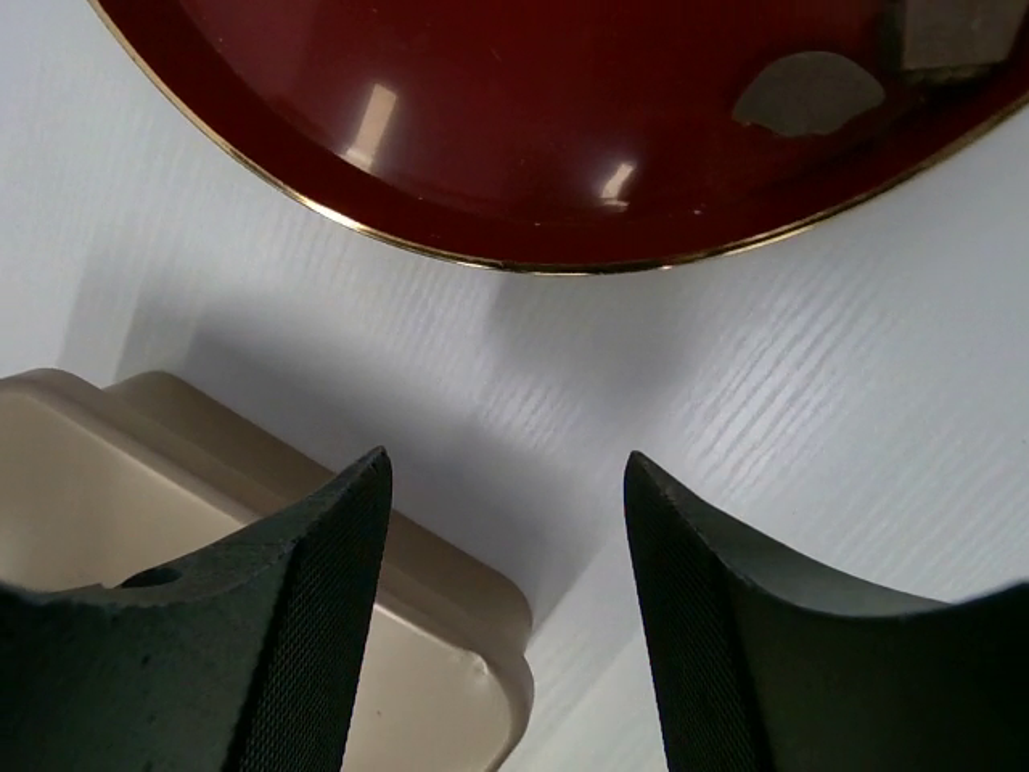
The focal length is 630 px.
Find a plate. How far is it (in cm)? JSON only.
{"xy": [531, 135], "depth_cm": 17.6}
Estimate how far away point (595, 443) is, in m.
0.209
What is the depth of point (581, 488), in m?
0.216
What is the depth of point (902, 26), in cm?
13.8
